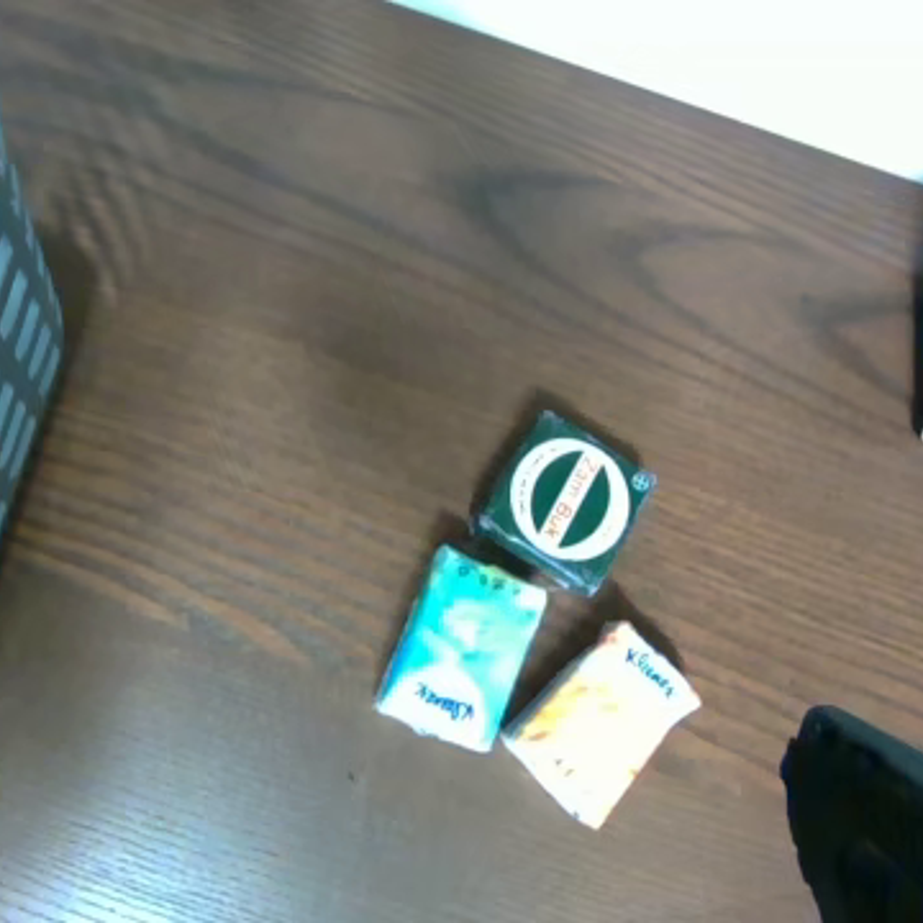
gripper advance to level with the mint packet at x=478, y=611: 220 mm
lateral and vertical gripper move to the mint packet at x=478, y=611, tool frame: 43 mm to the right and 141 mm down
